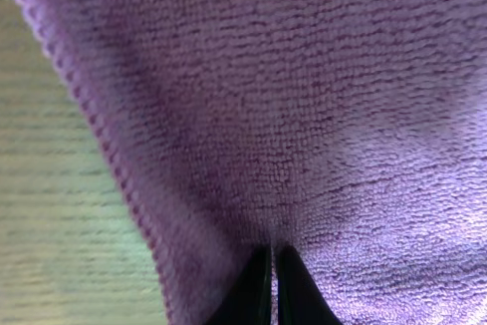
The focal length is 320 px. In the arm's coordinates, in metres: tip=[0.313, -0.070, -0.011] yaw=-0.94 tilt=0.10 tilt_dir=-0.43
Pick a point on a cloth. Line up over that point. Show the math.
Cloth: at (335, 112)
Going straight down, the gripper lands at: (268, 256)
Offset right in the image ≈ 0.016 m
Offset up in the image ≈ 0.045 m
Image right, in the arm's axes = (cos(yaw), sin(yaw)) = (cos(-0.94), sin(-0.94)) = (0.590, -0.808)
Image up, in the arm's axes = (-sin(yaw), cos(yaw)) = (0.808, 0.590)
Move = offset right · image right + offset up · image up = 0.016 · (0.590, -0.808) + 0.045 · (0.808, 0.590) = (0.046, 0.014) m
New position = tip + move = (0.313, -0.070) + (0.046, 0.014) = (0.359, -0.056) m
Distance to move = √(0.046² + 0.014²) = 0.048 m
Lined up before the move (within 0.02 m)? 0.048 ≥ 0.02, so no
